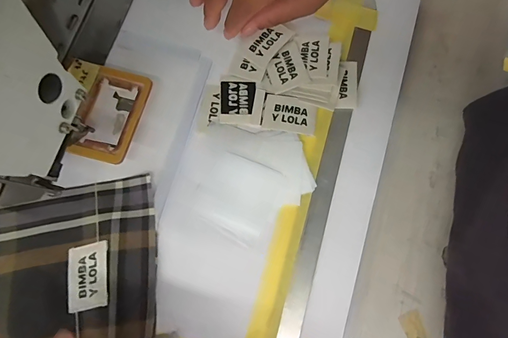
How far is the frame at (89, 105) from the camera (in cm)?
28.3
